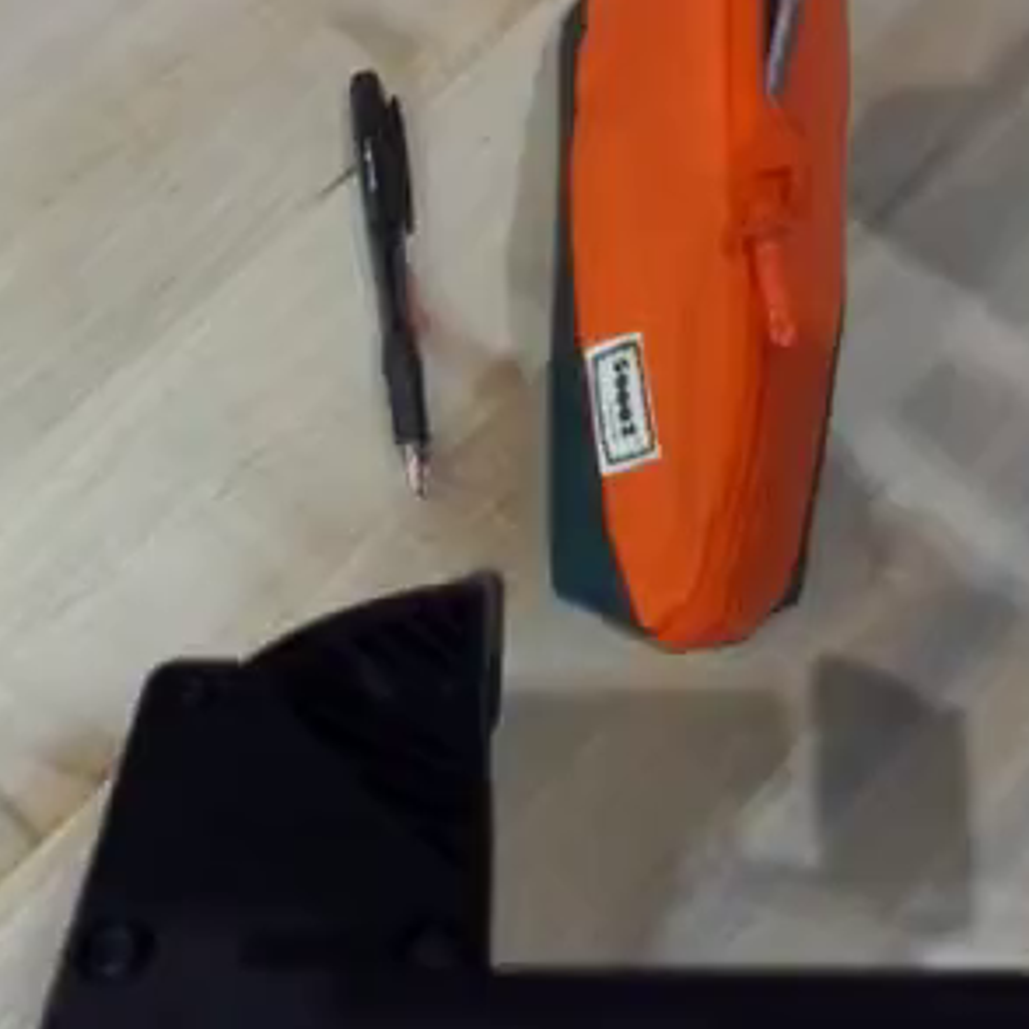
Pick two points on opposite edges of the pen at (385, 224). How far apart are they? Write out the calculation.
True size ~ 13.8 cm
Opposite edges: (372, 70), (409, 485)
Apparent size = sqrt((409 - 372)**2 + (485 - 70)**2) = 417 px
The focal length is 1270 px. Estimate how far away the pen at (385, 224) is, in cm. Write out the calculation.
Distance = focal length * true size / apparent size = 1270 * 13.8 / 417 = 42.0 cm
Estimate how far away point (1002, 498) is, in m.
0.40
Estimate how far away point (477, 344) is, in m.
0.41
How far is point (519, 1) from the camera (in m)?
0.43
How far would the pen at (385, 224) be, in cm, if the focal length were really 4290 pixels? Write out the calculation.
Distance = focal length * true size / apparent size = 4290 * 13.8 / 417 = 142.0 cm
